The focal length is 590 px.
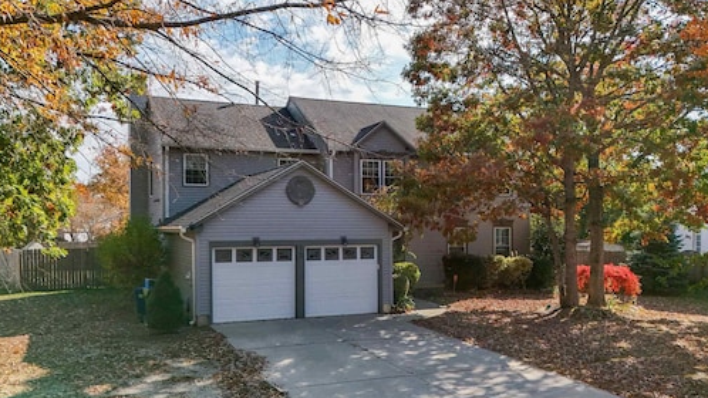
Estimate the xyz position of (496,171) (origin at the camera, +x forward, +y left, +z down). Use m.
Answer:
(14.16, -3.45, -0.67)

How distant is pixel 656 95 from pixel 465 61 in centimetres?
464

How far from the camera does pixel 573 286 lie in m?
16.2

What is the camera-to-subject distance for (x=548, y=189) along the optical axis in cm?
1598

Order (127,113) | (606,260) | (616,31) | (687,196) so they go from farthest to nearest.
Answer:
(606,260) > (616,31) > (687,196) > (127,113)

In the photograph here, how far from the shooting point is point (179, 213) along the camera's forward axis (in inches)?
734

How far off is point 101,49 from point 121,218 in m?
30.1

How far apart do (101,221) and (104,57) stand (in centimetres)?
3513

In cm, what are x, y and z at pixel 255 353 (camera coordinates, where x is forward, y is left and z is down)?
(1145, 192, 301)

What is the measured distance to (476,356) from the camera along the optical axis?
11353 millimetres

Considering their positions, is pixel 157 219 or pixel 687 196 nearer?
pixel 687 196

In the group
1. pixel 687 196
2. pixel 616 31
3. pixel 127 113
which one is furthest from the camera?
pixel 616 31

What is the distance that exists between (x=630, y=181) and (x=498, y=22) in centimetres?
508

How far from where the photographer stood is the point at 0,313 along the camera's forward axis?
1700 cm

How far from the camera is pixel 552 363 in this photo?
1076 centimetres

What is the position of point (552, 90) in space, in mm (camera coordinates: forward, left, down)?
(15104, -5112, -2800)

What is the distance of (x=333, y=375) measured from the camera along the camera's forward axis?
31.8 feet

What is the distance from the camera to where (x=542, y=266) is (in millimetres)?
22940

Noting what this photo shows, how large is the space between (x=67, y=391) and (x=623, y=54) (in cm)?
1417

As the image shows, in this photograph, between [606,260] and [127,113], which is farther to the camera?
[606,260]

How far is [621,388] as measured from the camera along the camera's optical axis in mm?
9008

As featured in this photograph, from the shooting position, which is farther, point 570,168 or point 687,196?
point 570,168

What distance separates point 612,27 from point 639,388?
9.33 meters
